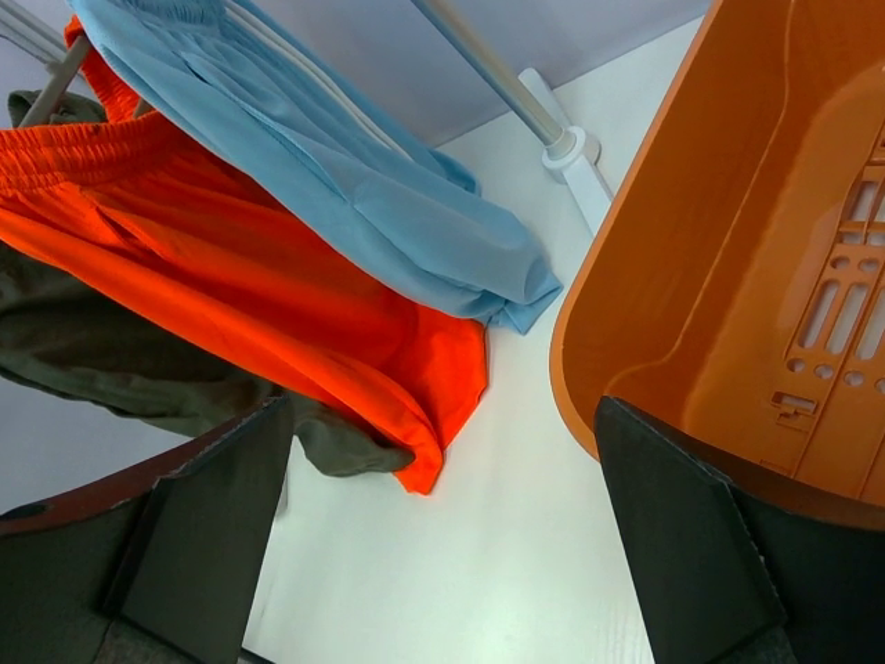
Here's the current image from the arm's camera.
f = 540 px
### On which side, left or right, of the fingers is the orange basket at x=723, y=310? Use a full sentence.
The side of the gripper that the orange basket is on is the right.

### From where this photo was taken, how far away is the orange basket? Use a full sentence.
The orange basket sits 378 millimetres from the camera.

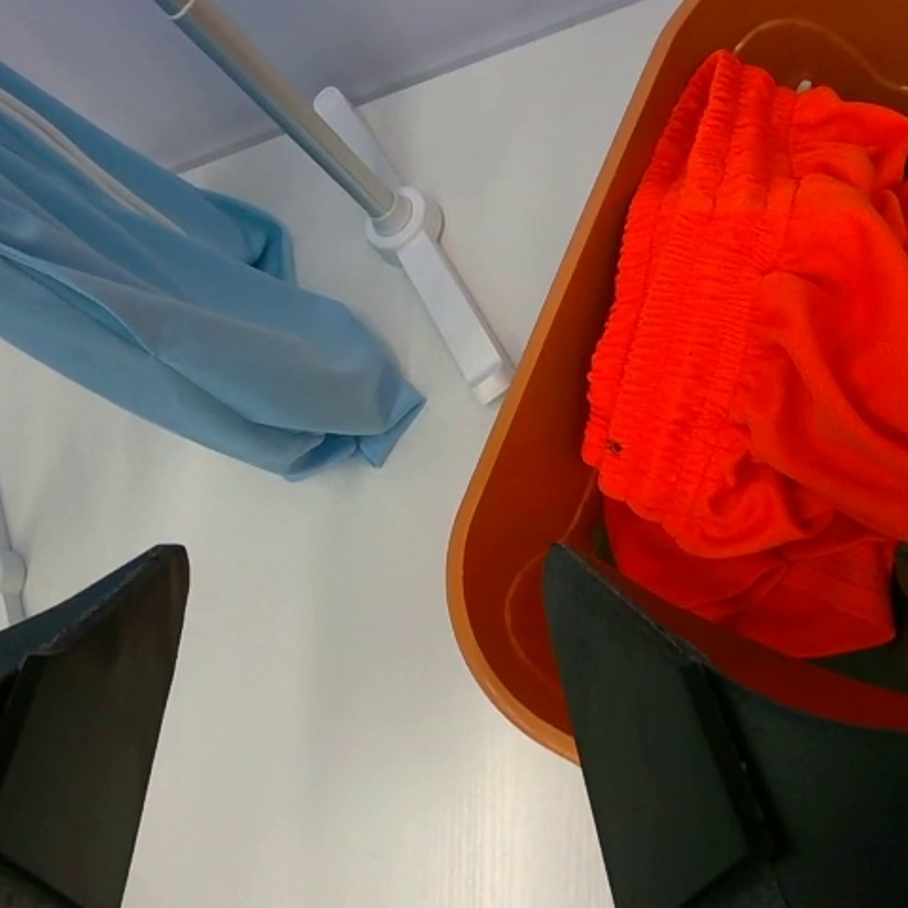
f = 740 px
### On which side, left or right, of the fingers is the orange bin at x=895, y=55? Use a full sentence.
The side of the gripper that the orange bin is on is the right.

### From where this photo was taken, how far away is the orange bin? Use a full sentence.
The orange bin sits 368 millimetres from the camera.

